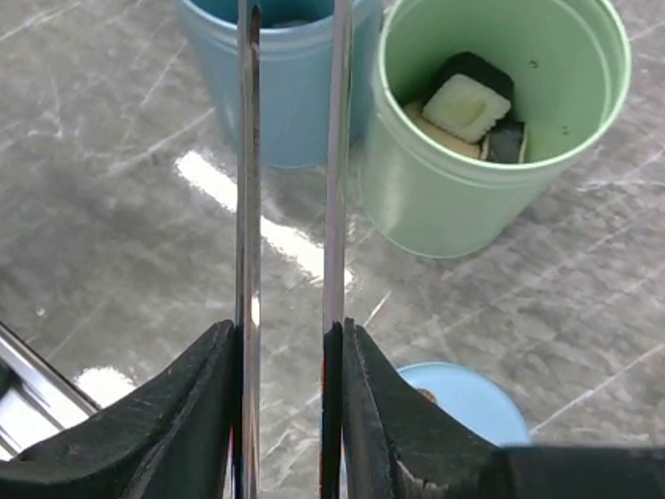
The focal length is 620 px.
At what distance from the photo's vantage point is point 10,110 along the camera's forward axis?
0.422m

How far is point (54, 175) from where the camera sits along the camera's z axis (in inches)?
16.19

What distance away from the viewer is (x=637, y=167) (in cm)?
41.9

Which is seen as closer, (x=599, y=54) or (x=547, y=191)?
(x=599, y=54)

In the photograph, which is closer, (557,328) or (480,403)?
(480,403)

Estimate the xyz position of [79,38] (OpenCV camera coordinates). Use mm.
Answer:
(-181, -151, 436)

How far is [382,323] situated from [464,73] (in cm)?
15.7

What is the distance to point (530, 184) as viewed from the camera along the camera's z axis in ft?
0.889

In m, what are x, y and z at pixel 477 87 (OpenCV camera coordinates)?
(0.080, -0.089, 0.346)

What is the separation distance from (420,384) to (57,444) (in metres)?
0.301

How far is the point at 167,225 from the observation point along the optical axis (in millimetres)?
404

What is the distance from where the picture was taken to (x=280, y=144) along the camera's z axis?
371mm

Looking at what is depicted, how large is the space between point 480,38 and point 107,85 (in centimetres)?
25.4

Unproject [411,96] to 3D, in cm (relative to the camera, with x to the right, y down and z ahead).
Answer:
(4.7, -9.1, 37.3)

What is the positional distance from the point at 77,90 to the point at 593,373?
1.280 feet

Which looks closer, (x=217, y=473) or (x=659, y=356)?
(x=217, y=473)

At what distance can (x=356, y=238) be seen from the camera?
0.404 m

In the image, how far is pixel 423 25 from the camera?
12.12 inches

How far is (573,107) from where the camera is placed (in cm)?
31.5

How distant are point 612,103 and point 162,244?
0.894ft

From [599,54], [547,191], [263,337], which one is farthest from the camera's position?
[547,191]

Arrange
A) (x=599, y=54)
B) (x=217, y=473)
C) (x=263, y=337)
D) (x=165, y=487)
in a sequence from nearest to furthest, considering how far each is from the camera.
(x=165, y=487)
(x=217, y=473)
(x=599, y=54)
(x=263, y=337)

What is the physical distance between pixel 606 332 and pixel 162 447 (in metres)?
0.371
